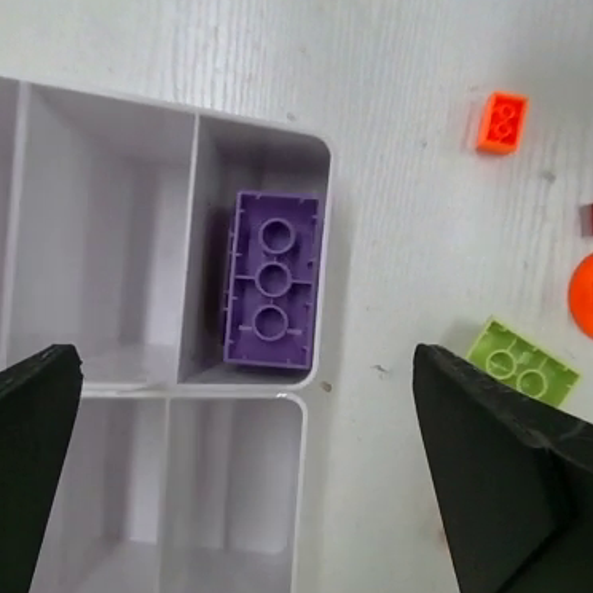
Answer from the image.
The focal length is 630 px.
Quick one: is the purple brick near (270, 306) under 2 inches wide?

Yes.

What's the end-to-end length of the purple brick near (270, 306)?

The longest measurement of the purple brick near (270, 306) is around 2.5 inches.

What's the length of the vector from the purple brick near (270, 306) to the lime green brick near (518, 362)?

A string stretched from the purple brick near (270, 306) to the lime green brick near (518, 362) would measure 4.8 inches.

